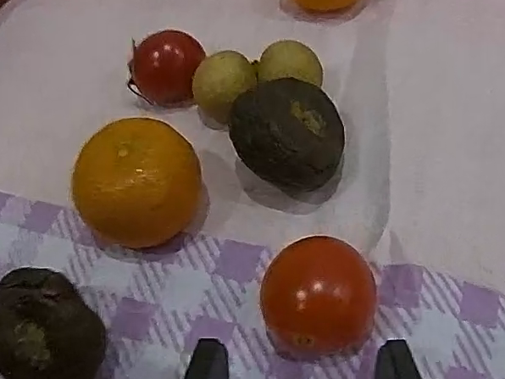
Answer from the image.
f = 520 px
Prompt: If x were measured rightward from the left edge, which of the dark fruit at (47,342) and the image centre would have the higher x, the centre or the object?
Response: the centre

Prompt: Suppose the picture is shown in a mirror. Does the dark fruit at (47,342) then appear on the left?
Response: no

